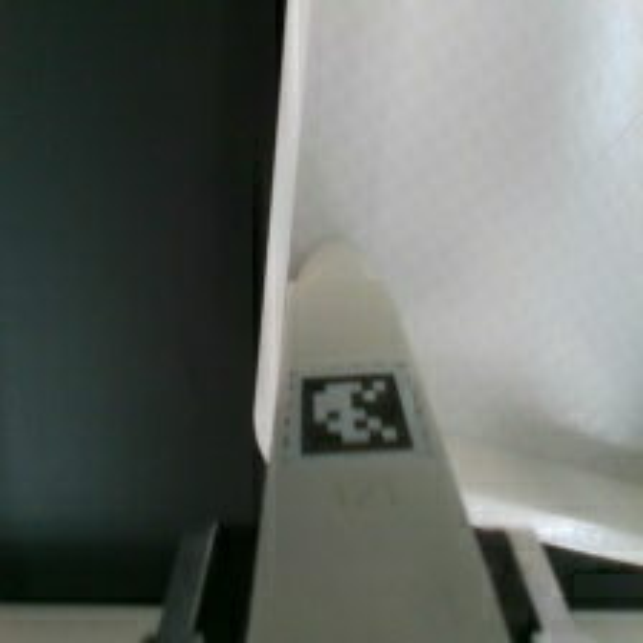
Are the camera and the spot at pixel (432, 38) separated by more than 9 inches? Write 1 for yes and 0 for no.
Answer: 0
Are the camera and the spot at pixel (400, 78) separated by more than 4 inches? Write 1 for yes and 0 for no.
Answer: 1
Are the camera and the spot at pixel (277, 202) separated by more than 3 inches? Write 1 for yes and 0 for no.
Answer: 1
